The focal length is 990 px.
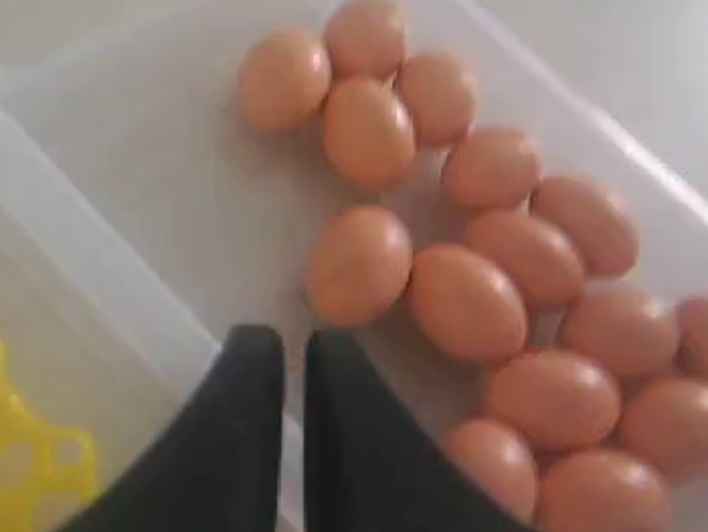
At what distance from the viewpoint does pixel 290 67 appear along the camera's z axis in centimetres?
44.5

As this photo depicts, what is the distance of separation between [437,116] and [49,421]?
0.221 metres

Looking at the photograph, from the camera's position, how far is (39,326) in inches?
15.66

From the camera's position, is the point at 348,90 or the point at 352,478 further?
the point at 348,90

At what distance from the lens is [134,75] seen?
0.469 meters

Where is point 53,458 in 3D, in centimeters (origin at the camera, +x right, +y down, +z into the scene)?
(-10.7, 6.8, 35.9)

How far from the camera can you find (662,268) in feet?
1.647

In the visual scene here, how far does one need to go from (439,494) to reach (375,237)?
0.340m

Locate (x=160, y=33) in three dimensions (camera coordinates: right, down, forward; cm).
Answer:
(-9.6, -11.6, 48.4)

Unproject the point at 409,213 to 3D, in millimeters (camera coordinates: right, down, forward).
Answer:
(27, -25, 479)

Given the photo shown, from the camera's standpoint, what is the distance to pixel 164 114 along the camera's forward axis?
464mm

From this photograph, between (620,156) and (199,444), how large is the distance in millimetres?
459

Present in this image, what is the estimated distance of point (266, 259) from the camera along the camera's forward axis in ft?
1.459

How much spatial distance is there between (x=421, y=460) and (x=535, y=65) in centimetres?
45.1

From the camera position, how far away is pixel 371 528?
0.075 m

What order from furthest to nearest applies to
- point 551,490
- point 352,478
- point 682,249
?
point 682,249 > point 551,490 > point 352,478

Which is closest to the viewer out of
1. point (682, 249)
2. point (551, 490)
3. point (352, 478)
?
point (352, 478)

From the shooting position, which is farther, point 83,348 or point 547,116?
point 547,116

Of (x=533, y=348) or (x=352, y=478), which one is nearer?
(x=352, y=478)

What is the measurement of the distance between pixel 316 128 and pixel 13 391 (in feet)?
0.642

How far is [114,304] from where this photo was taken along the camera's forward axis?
1.301 ft

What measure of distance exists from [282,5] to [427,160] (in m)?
0.114

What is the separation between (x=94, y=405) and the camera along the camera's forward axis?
0.391 metres
